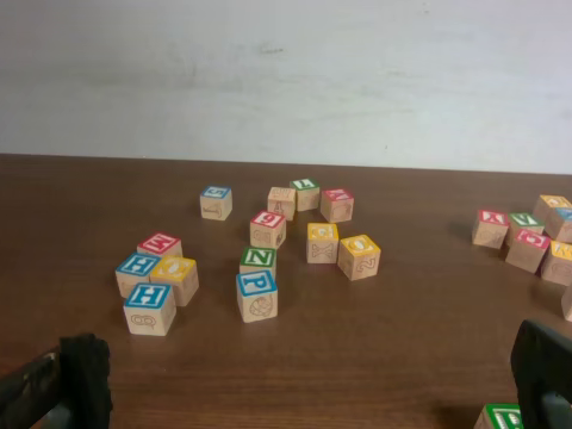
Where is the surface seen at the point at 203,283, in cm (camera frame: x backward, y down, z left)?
(-37.2, 6.5, 7.9)

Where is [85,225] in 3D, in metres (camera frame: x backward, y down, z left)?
(-0.457, 0.013, 0.234)

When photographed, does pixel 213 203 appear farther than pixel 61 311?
Yes

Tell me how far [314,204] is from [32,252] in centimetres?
31.6

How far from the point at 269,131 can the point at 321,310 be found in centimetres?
33.9

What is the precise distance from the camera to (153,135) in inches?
24.11

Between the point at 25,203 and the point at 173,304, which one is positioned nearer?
the point at 173,304

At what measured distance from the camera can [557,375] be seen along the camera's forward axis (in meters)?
0.073

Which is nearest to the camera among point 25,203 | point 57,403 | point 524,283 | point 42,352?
point 57,403

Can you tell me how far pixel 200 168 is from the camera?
0.601 metres

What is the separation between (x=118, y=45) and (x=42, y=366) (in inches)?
22.56

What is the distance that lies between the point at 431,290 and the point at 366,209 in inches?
6.36

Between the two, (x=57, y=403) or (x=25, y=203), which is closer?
(x=57, y=403)

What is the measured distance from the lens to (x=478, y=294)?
0.363 m

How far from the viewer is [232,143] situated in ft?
2.015

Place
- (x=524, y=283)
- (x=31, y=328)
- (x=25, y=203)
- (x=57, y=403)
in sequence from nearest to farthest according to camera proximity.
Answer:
(x=57, y=403), (x=31, y=328), (x=524, y=283), (x=25, y=203)

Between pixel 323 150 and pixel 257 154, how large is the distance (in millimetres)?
105

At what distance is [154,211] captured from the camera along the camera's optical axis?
487mm

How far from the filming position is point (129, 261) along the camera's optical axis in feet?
1.146

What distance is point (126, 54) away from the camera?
0.552m

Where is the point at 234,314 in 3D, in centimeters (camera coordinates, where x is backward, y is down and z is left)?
(-33.8, 8.7, 4.5)

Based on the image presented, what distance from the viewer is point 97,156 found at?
633 mm

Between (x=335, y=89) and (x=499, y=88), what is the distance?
24.1 cm
